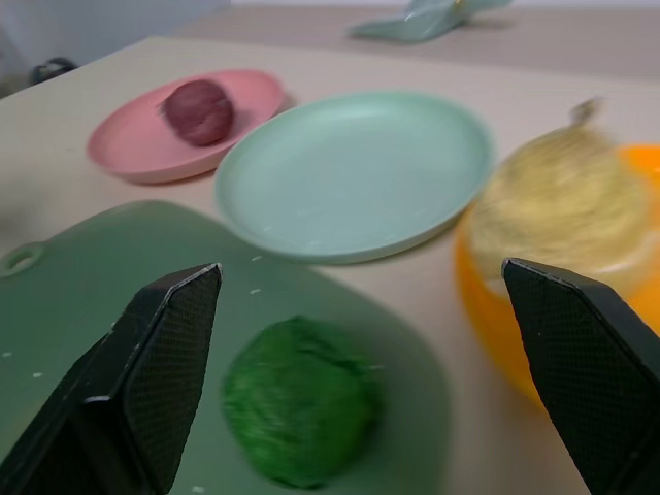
Q: Compare the depth of the point at (276, 266) and the point at (276, 341). Which is farther?
A. the point at (276, 266) B. the point at (276, 341)
A: A.
Q: is the camera less than 80 centimetres away from the point at (206, 133)
A. No B. Yes
A: B.
Q: The point at (243, 171) vs the point at (437, 169): is the first one farther from the camera?
A. No B. Yes
A: B.
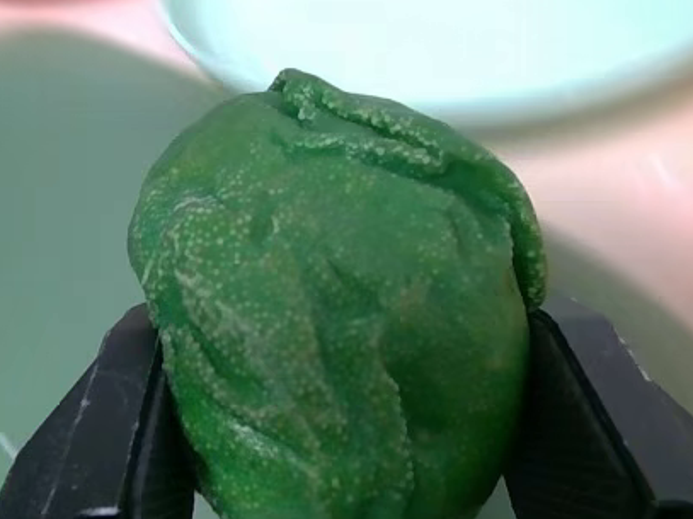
Q: Compare the depth of the point at (51, 50) and the point at (24, 467). Which is farther?
A. the point at (51, 50) B. the point at (24, 467)
A: A.
Q: is the camera less than 9 centimetres away from the point at (395, 266)
A. Yes B. No
A: A.
Q: The point at (588, 223) vs the point at (191, 422): is the first one farther from the camera?
A. Yes B. No
A: A.
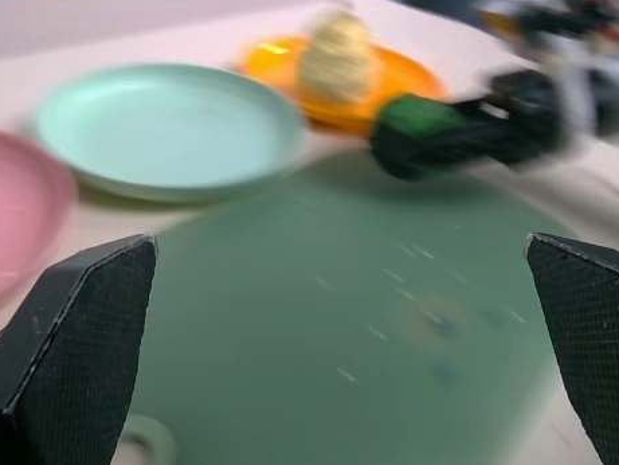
Q: Compare the depth of the point at (124, 293) and the point at (0, 371). Which is farther?
A. the point at (0, 371) B. the point at (124, 293)
A: B.
Q: is the camera less than 28 centimetres away from the point at (266, 160)
A. No B. Yes
A: A.
Q: The point at (404, 304) vs the point at (121, 422): is the first one farther from the camera?
A. No B. Yes
A: B.
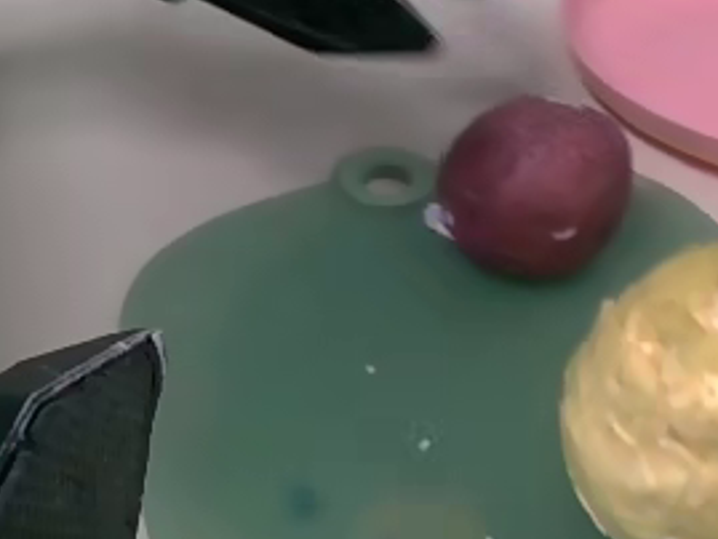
Q: Compare the depth of the point at (409, 425) and the point at (182, 241). Which is farther?
A. the point at (182, 241) B. the point at (409, 425)
A: A.
Q: is the camera less than 20 centimetres away from the point at (126, 185)
A. No B. Yes
A: A.
Q: The point at (465, 209) vs the point at (97, 145): is the first one farther from the camera?
A. No B. Yes
A: A.
